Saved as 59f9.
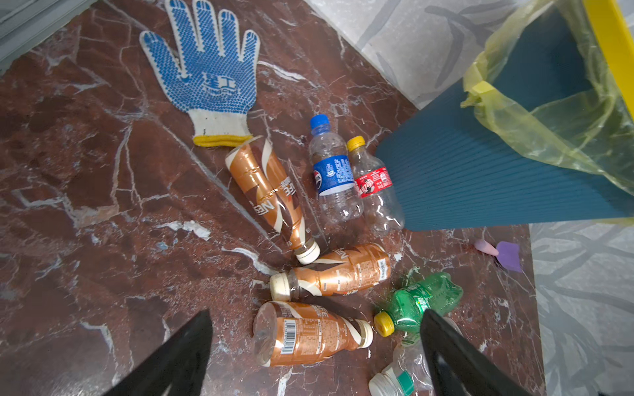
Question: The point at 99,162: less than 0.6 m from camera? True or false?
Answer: True

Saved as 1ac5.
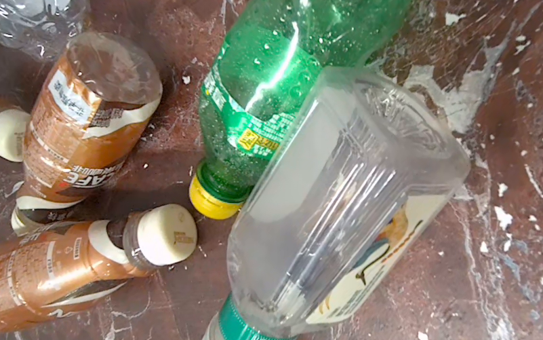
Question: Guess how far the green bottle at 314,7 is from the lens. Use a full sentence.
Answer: From where the picture was taken, the green bottle at 314,7 is about 0.174 m away.

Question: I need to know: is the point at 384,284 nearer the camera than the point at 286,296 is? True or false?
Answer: False

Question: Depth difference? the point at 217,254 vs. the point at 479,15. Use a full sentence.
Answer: Behind the point at 479,15, at a greater camera distance, sits the point at 217,254, by 0.101 m.

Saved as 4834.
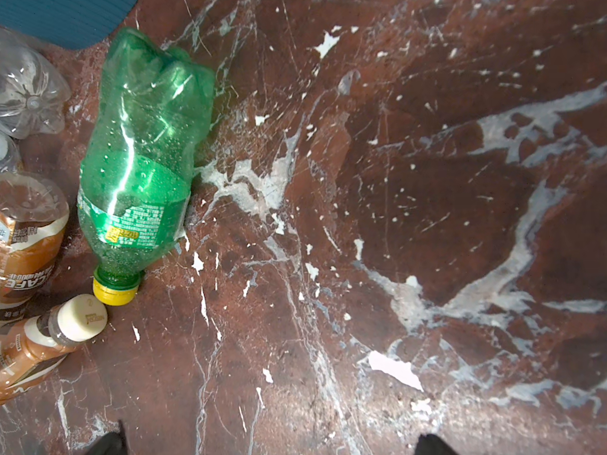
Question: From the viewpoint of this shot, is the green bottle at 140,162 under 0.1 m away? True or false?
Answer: False

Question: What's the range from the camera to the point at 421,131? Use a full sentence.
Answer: The distance between the lens and the point at 421,131 is 0.167 m.

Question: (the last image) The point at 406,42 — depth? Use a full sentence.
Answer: Seen from the camera, the point at 406,42 lies at a depth of 0.170 m.

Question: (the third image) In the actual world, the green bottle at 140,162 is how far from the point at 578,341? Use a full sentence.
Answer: The 3D distance between the green bottle at 140,162 and the point at 578,341 comes to 0.206 m.

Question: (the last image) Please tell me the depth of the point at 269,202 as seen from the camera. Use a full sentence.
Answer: The scene depth at the point at 269,202 is 0.198 m.

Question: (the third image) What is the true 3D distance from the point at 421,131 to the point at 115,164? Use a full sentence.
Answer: The actual distance between the point at 421,131 and the point at 115,164 is close to 0.150 m.

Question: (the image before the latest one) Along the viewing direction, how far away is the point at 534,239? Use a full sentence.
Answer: Looking through the camera, the point at 534,239 is about 0.179 m away.

